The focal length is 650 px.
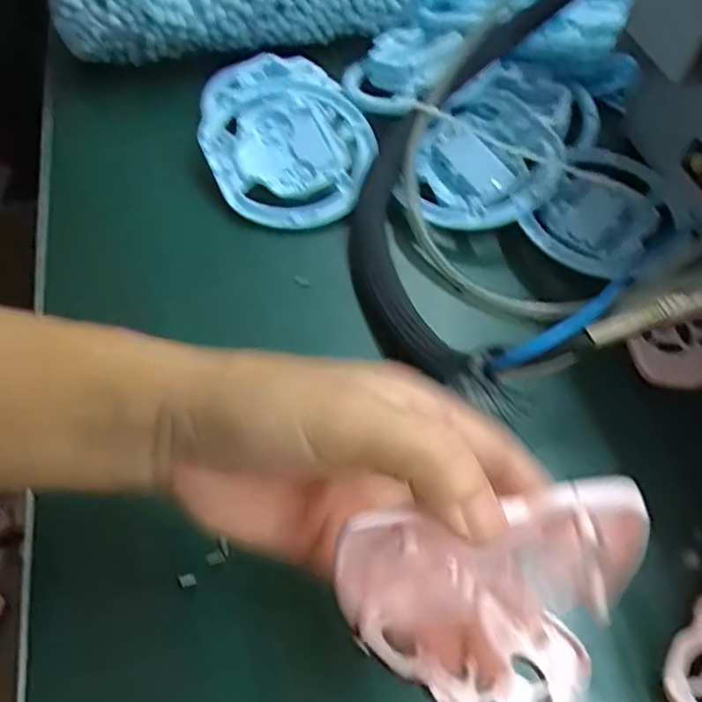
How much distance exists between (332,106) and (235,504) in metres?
0.316

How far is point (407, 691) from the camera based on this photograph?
0.846ft

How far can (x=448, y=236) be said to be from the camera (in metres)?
0.402

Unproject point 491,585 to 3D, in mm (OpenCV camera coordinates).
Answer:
(43, 72, 200)

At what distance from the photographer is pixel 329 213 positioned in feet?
1.302

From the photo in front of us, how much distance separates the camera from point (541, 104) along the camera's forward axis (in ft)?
1.413

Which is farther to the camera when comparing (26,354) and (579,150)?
(579,150)

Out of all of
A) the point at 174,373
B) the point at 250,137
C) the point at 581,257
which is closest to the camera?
the point at 174,373

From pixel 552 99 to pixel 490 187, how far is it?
0.076 metres

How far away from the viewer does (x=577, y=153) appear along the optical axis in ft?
1.377

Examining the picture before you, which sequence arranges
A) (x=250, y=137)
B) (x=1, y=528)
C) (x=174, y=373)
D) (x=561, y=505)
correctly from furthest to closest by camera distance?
(x=1, y=528), (x=250, y=137), (x=174, y=373), (x=561, y=505)

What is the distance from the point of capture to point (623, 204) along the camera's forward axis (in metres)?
0.407

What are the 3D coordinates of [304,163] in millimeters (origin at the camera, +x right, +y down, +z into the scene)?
(-30, -120, 415)

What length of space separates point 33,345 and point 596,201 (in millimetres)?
337

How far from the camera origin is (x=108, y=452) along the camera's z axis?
0.205 m

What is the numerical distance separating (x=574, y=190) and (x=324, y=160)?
0.159 m

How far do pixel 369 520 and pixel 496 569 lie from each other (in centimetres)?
4.7

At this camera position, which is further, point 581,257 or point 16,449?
point 581,257

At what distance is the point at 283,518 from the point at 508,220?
0.245m

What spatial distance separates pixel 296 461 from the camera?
0.195 meters

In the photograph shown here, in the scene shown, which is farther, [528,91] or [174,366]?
[528,91]

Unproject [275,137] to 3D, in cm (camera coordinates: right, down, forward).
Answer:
(-4.9, -13.9, 42.3)

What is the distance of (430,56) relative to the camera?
1.447 feet
